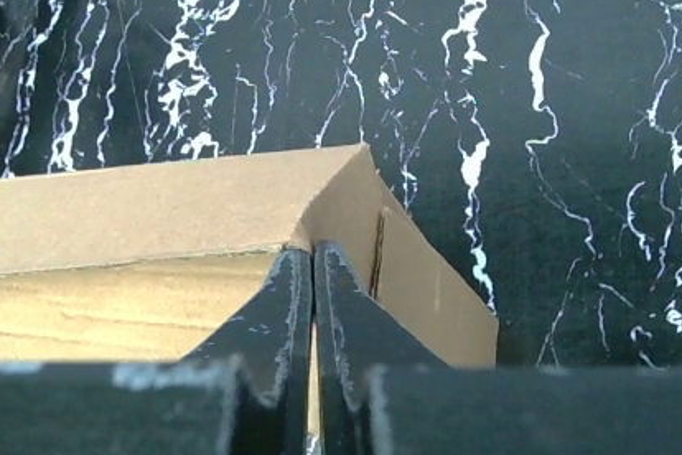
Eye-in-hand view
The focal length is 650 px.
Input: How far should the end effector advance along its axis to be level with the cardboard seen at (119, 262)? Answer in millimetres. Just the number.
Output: 11
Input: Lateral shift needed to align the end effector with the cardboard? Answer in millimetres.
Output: left by 52
